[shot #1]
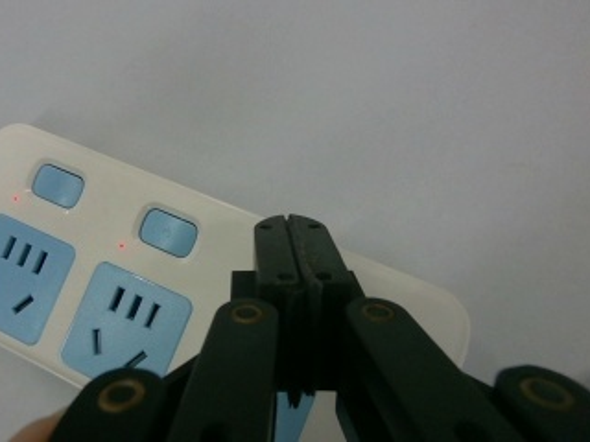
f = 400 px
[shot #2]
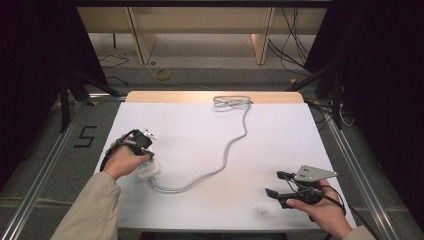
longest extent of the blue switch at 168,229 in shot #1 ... 1.8 centimeters
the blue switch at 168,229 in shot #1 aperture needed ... 1.2 centimeters
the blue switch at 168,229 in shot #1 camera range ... 12.7 centimeters
